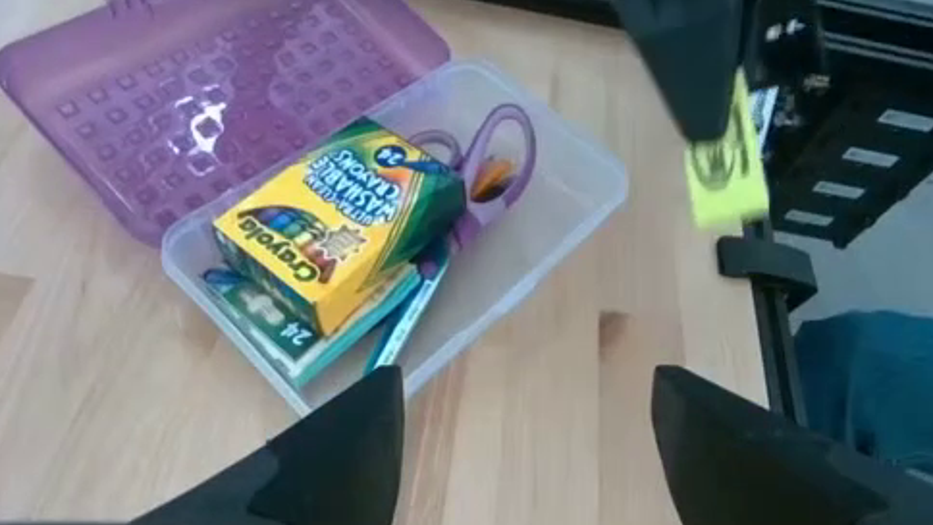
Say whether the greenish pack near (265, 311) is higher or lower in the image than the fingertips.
higher

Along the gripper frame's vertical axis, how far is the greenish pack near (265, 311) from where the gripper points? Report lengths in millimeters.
down: 49mm

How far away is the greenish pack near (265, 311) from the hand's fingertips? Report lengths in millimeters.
195mm

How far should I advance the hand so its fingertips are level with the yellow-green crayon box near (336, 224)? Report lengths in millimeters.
182mm

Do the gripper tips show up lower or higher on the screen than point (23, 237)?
lower

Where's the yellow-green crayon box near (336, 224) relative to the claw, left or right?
left

